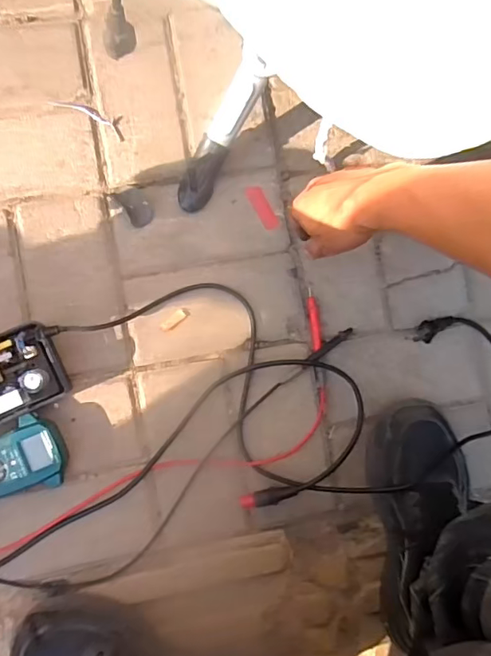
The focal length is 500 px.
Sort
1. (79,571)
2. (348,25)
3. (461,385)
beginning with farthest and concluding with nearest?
1. (461,385)
2. (79,571)
3. (348,25)

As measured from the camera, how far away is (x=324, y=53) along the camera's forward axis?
471 millimetres

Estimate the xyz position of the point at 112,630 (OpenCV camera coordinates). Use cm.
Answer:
(-13.0, 29.5, 49.0)

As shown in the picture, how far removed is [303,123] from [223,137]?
0.123 meters

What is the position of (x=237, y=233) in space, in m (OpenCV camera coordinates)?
(-0.009, -0.107, 0.565)

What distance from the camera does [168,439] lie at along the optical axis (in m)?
0.546

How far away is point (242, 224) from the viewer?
0.566 m

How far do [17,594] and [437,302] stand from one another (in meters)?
0.564

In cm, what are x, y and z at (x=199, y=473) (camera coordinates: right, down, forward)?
(-5.0, 15.9, 54.7)

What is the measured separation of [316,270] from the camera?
58.4cm

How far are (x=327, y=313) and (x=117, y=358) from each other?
243 millimetres

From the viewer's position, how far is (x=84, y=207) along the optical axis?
54.8 cm

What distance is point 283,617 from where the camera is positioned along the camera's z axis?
21.57 inches

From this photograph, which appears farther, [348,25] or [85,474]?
[85,474]

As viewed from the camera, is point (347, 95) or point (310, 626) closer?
point (347, 95)

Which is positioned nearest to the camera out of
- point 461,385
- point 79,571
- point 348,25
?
point 348,25

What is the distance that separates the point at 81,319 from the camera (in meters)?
0.540

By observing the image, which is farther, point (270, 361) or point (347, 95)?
point (270, 361)

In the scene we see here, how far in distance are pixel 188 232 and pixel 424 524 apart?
1.271 feet

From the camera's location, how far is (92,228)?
0.548m

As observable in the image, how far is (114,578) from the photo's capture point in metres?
0.533

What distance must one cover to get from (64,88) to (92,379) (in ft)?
1.056

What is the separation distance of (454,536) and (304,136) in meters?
0.447
